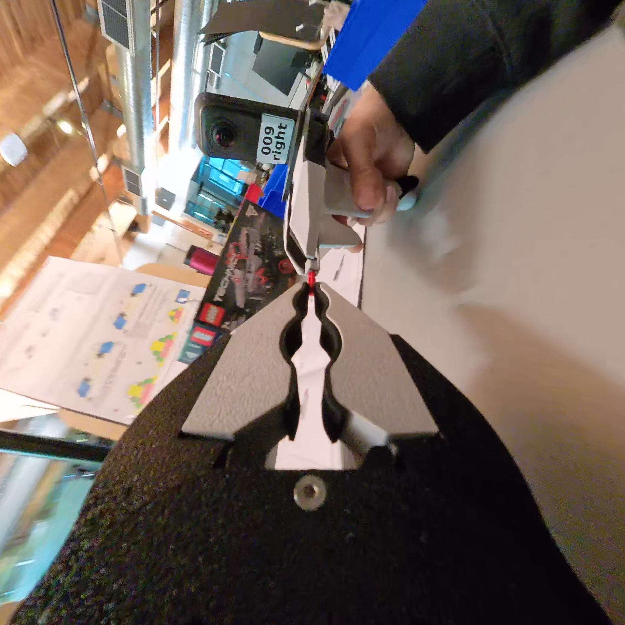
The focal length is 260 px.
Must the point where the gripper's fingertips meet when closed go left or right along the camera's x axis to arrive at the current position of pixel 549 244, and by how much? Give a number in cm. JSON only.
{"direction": "right", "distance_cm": 12.0}

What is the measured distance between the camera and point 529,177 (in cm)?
15.6

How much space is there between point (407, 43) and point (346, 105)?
26.96 inches

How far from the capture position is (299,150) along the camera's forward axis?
0.617 ft

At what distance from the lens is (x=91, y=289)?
55.7cm

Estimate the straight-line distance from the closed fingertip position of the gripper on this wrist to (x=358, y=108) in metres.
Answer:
0.161

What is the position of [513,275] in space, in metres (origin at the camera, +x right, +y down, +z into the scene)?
(0.109, -0.020, 0.142)

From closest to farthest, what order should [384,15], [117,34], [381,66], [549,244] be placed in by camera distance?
[549,244] < [381,66] < [384,15] < [117,34]

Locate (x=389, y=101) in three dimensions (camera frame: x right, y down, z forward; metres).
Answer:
(0.059, -0.163, 0.202)

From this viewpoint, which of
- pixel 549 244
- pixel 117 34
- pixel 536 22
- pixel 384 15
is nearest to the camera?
pixel 549 244

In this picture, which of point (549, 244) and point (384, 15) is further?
point (384, 15)

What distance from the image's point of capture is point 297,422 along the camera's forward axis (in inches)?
10.05

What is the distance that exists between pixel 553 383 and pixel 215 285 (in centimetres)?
41.2

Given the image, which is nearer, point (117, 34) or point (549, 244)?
point (549, 244)

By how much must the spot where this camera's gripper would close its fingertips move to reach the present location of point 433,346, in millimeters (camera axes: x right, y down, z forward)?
(78, 36, 17)

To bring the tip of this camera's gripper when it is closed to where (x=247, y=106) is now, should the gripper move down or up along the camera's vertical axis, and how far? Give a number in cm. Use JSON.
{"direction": "up", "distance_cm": 15.5}

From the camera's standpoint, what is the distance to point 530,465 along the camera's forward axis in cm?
10.7

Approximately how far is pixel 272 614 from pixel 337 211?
175mm

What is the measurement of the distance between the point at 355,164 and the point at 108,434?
56.3 centimetres

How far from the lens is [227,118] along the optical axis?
215mm

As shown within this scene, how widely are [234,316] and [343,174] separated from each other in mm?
291

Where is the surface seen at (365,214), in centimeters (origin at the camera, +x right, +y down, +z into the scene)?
(3.7, -6.8, 18.2)

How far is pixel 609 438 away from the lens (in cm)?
9.1

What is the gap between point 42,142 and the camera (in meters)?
3.500

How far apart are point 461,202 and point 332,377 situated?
188 millimetres

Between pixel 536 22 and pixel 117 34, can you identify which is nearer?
pixel 536 22

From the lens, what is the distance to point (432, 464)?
5.8 centimetres
